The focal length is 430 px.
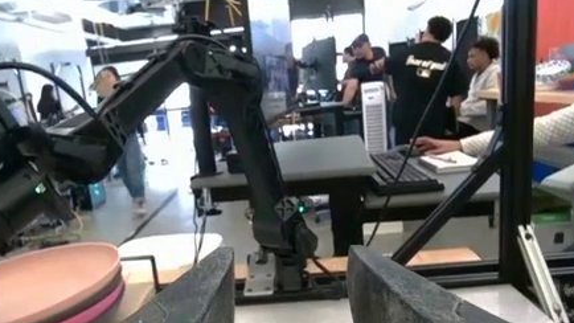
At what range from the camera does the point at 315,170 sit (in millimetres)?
1026

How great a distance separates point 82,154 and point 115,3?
16.679 ft

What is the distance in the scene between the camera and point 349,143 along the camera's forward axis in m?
1.371

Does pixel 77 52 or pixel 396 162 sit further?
pixel 77 52

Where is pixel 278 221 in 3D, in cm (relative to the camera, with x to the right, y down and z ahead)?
(-1.4, 9.5, 67.1)

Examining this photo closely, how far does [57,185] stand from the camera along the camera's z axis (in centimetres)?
38.0

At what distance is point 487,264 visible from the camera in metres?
0.753

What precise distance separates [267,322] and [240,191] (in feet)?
1.494

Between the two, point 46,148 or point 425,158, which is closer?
point 46,148

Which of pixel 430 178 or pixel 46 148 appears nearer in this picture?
pixel 46 148

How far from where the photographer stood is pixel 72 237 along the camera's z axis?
3.456 meters

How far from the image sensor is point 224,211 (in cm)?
119.3

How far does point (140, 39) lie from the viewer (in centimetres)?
492.8

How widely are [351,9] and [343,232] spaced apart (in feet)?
15.123

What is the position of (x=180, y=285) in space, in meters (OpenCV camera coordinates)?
(-0.020, 0.023, 0.079)

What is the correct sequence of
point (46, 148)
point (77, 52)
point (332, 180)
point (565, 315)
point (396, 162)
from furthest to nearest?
1. point (77, 52)
2. point (396, 162)
3. point (332, 180)
4. point (565, 315)
5. point (46, 148)

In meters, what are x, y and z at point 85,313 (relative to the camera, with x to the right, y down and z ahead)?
(-0.166, 0.124, 0.332)

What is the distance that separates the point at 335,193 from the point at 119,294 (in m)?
0.678

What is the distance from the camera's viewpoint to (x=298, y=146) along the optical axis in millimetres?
1439

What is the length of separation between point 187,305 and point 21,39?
568.8cm

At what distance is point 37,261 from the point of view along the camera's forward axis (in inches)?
16.28

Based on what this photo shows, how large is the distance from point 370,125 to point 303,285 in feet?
8.024

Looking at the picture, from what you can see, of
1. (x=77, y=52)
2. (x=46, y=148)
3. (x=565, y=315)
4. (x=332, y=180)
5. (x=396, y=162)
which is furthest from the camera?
(x=77, y=52)
